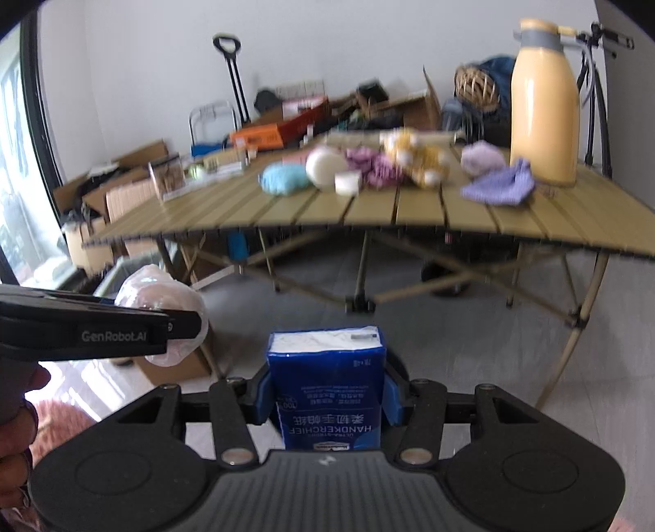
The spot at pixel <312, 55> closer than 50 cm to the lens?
no
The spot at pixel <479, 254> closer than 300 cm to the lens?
yes
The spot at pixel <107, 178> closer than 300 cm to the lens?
yes
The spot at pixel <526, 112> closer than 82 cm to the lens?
yes
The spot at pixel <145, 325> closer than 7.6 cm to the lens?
no
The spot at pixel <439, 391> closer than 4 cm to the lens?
no
